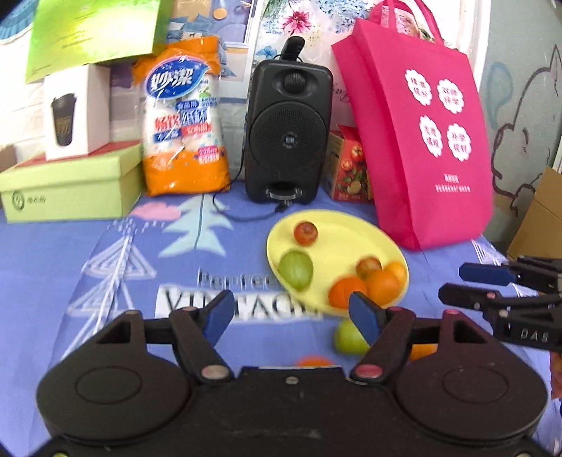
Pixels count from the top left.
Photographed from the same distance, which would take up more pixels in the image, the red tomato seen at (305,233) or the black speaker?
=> the black speaker
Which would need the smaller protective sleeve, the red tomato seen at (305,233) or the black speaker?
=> the red tomato
